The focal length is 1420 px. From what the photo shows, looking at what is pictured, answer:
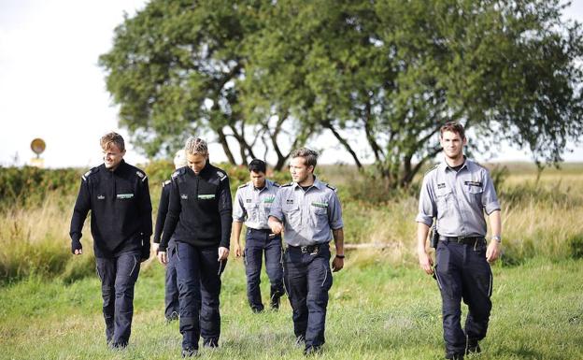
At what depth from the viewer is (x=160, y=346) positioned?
14.9 m

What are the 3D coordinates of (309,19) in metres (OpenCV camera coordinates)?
(0.67, -5.92, 52.44)

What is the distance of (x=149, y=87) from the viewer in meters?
64.5

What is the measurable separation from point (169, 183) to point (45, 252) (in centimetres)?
1328

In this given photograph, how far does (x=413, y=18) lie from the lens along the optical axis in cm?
4778

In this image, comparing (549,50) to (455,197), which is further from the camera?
(549,50)

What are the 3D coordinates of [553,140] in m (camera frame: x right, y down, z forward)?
(9.35, -1.40, 50.75)

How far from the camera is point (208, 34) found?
63.0 meters

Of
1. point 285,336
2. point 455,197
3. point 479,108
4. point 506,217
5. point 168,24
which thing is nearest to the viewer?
point 455,197

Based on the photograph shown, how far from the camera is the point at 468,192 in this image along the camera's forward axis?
13.0 metres

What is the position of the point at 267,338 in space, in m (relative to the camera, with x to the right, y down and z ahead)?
(-0.26, 1.71, 15.39)

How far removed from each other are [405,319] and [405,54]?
32.7 metres

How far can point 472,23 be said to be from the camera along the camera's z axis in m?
45.2

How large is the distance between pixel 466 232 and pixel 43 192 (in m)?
33.3

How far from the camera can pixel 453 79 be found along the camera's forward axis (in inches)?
1805

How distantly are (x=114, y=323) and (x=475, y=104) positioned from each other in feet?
105

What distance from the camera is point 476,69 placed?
4544 cm

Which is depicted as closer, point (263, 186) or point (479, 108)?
point (263, 186)

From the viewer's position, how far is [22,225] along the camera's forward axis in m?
29.1

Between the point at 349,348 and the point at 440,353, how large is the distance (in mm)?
916

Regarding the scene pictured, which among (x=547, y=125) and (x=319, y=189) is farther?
(x=547, y=125)

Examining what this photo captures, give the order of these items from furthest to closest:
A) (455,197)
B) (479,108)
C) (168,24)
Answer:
1. (168,24)
2. (479,108)
3. (455,197)

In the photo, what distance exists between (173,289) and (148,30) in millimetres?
44751
